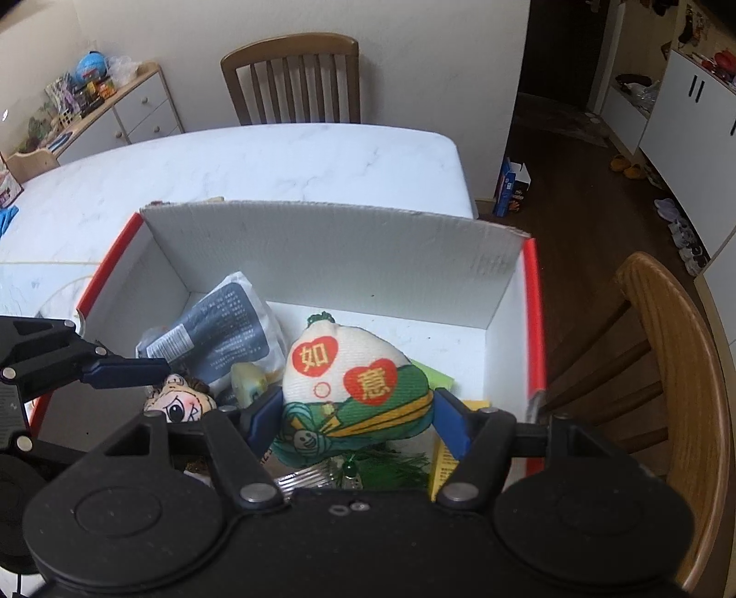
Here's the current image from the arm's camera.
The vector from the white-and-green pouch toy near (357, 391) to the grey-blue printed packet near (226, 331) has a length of 140 mm.
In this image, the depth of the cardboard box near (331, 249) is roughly 226 mm.
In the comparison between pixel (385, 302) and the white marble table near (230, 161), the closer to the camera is pixel (385, 302).
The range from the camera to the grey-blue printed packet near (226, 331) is 228 mm.
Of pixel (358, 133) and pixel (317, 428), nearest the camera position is pixel (317, 428).
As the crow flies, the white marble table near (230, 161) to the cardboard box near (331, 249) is 317 mm.
